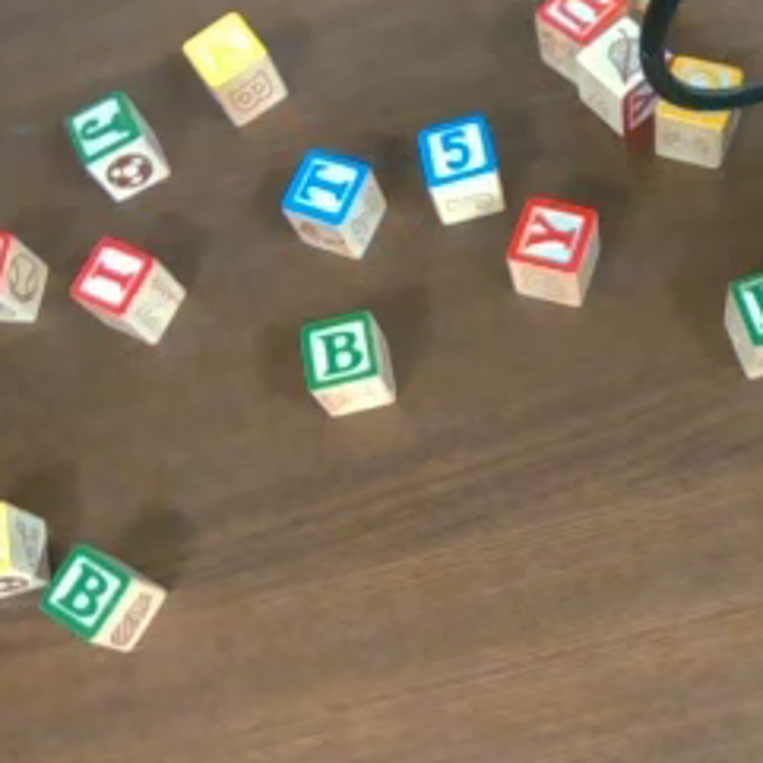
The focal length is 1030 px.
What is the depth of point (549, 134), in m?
0.467
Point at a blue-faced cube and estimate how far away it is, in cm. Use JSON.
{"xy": [330, 204], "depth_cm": 43.7}
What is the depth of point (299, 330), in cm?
45.8
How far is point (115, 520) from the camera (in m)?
0.445
